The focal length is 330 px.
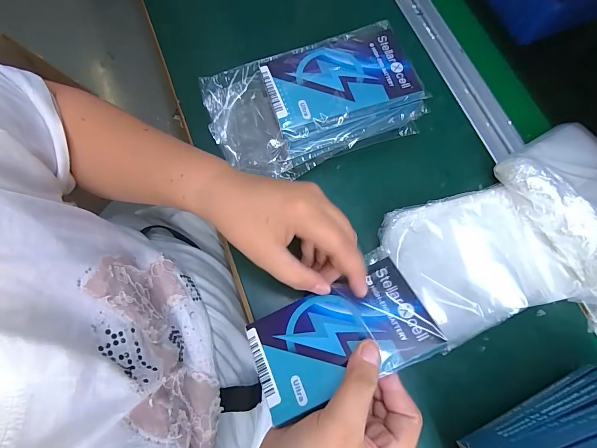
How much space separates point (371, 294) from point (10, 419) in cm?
22.4

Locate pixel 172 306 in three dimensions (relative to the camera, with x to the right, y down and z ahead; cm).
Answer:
(-11.7, 7.6, 30.1)

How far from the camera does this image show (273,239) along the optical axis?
0.235 meters

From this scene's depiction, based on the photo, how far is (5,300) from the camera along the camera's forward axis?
16.5 cm

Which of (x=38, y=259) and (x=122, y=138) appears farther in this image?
(x=122, y=138)

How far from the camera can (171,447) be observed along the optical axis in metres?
0.212

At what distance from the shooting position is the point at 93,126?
26.9 centimetres

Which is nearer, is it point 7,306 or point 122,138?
point 7,306

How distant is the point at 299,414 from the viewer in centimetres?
22.5

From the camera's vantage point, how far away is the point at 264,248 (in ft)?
0.786

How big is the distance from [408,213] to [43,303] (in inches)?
11.06

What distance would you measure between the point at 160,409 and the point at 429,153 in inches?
13.37

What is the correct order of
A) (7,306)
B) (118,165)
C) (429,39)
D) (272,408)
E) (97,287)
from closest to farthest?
1. (7,306)
2. (97,287)
3. (272,408)
4. (118,165)
5. (429,39)

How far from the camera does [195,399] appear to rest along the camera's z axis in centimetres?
28.1

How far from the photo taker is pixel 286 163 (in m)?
0.310

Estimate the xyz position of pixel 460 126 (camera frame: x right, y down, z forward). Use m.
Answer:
(0.179, -0.108, 0.367)

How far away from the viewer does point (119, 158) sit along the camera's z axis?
26.5 centimetres

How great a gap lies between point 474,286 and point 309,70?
0.256 m

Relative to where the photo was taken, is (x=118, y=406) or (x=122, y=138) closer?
(x=118, y=406)

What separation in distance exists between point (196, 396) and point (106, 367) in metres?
0.122

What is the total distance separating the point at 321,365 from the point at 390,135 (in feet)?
0.803

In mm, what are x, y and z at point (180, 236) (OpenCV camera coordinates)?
(-150, 16, 412)

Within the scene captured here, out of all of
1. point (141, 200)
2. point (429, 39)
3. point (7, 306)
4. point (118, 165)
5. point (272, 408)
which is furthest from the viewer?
point (429, 39)
